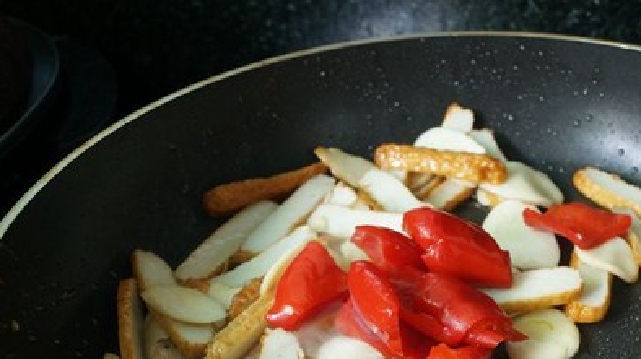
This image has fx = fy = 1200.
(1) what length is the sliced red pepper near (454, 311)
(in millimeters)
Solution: I'd guess 34 millimeters.
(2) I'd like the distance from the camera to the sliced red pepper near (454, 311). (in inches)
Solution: 11.8 inches.
